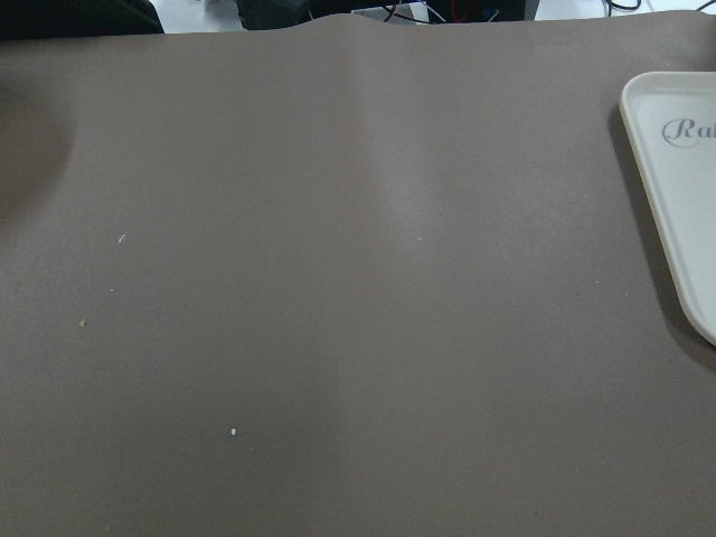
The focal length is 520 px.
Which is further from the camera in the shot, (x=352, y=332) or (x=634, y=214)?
(x=634, y=214)

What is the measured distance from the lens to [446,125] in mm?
378

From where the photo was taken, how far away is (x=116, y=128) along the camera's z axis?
382 millimetres

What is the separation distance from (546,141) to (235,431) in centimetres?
28.2

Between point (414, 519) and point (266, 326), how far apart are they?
0.427ft

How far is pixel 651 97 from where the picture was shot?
388 mm

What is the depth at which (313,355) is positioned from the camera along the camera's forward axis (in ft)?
0.965

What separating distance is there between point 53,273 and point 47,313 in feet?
0.092

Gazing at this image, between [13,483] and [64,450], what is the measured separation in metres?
0.027

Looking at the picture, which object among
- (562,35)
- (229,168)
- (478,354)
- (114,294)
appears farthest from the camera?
(562,35)

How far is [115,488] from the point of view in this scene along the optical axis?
0.858ft

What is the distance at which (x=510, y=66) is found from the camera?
40.8 centimetres

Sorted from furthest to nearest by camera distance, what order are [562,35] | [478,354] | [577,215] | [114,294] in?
[562,35]
[577,215]
[114,294]
[478,354]

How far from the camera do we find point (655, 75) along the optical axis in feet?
1.269

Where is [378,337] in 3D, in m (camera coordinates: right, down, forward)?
(0.012, 0.038, 0.299)

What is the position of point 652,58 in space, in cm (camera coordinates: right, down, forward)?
(23.3, -16.9, 41.0)

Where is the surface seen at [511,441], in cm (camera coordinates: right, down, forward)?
(7.9, 8.8, 27.0)

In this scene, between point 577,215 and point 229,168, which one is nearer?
point 577,215

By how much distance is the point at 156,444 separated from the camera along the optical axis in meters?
0.272

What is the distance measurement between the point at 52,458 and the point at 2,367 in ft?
0.212

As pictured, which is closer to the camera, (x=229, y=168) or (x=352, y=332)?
(x=352, y=332)

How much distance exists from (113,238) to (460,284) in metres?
0.222

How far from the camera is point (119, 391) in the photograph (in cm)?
28.6
